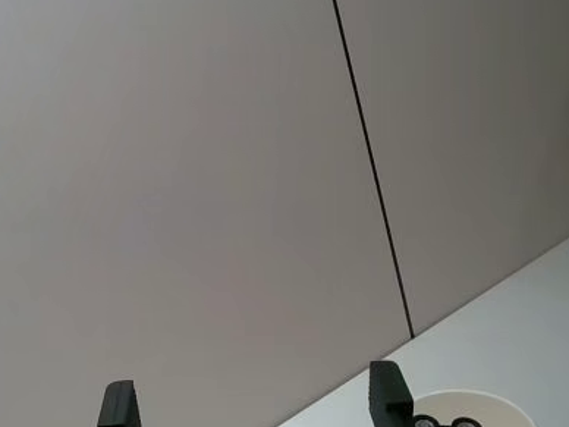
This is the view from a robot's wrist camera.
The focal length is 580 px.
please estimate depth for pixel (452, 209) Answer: 635 millimeters
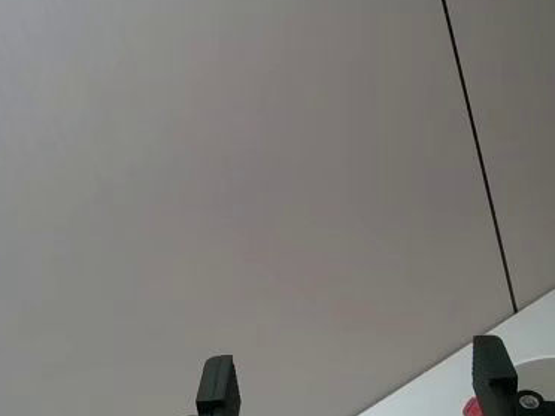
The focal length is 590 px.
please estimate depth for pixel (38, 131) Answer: 402 millimeters
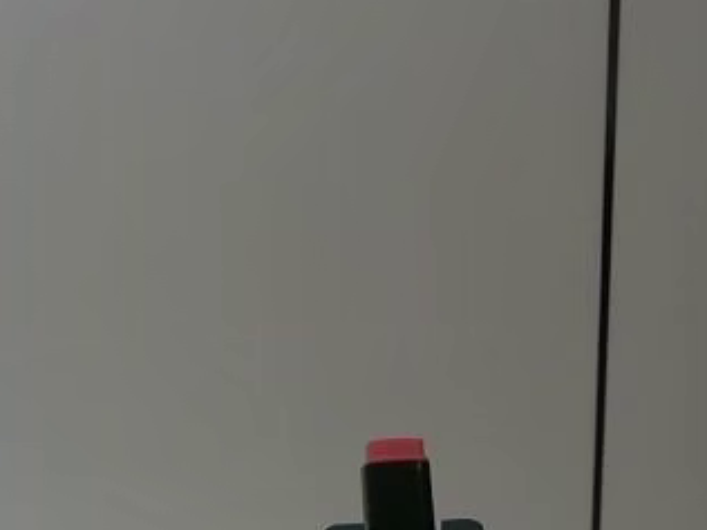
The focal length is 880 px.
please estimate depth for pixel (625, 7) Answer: 322 millimeters
